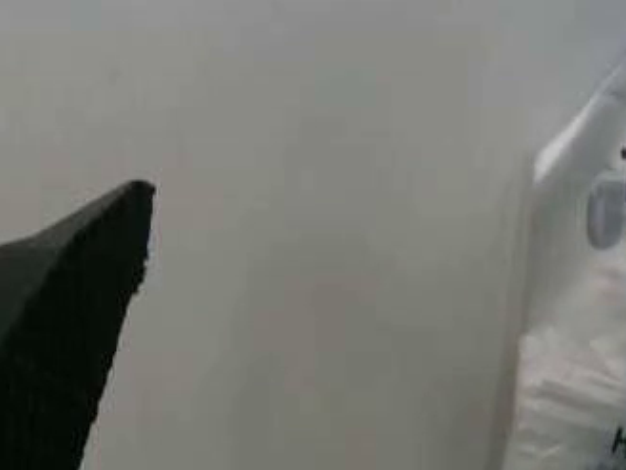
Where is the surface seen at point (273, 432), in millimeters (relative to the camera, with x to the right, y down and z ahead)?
(-29, 115, 490)

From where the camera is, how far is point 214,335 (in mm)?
480

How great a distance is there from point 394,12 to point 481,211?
0.12 meters

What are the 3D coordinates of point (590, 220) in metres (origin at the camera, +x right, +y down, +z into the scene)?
(0.198, -0.007, 0.431)

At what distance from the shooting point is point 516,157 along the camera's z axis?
1.426ft

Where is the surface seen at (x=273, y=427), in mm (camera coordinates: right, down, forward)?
(-29, 111, 490)

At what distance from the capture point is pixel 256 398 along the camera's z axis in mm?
486

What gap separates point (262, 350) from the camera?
47.9cm

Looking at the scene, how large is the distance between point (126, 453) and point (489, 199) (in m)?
0.32

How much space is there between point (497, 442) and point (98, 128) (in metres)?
0.35

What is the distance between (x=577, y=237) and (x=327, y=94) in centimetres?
19.4

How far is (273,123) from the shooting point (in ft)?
1.46

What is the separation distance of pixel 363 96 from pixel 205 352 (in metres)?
0.19

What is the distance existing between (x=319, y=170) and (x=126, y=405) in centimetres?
20.8

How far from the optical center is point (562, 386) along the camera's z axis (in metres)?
0.44

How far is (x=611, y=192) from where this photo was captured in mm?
425

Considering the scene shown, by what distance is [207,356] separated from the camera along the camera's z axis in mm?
484

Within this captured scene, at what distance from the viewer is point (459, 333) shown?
462 millimetres
